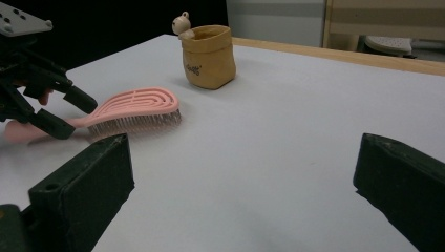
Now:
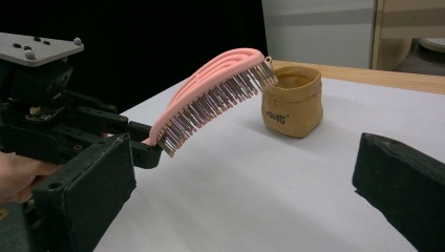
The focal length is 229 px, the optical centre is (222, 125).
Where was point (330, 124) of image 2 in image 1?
[241, 79]
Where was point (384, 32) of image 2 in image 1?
[332, 26]
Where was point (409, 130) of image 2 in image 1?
[299, 83]
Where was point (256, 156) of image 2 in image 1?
hidden
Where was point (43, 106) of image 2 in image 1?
moved
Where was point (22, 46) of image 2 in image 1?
moved
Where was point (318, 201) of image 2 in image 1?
[210, 130]
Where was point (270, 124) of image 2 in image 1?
[190, 78]
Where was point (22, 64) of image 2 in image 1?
moved
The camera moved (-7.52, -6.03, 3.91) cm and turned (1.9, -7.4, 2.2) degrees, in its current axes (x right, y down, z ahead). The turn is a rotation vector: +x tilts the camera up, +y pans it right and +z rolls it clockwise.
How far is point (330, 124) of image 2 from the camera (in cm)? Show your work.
Match in image 1: (241, 79)
Lens distortion: small
Without the rotation = (241, 79) rotated by (-1.9, 7.4, -2.2) degrees = (269, 85)
Disparity in x = 269 - 330 = -61 px
Pixels from centre = 269 - 222 = 47 px
Depth = (focal length * move right - pixels from centre * move ahead) / disparity = (229 * (-7.52) - 47 * 3.91) / (-61) = (-1722.08 - 183.77) / (-61) = -1905.85 / (-61) = 31.2 cm
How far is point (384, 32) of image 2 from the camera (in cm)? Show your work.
Match in image 1: (332, 26)
Lens distortion: small
Without the rotation = (332, 26) rotated by (-1.9, 7.4, -2.2) degrees = (365, 23)
Disparity in x = 365 - 384 = -19 px
Pixels from centre = 365 - 222 = 143 px
Depth = (focal length * move right - pixels from centre * move ahead) / disparity = (229 * (-7.52) - 143 * 3.91) / (-19) = (-1722.08 - 559.13) / (-19) = -2281.21 / (-19) = 120.1 cm
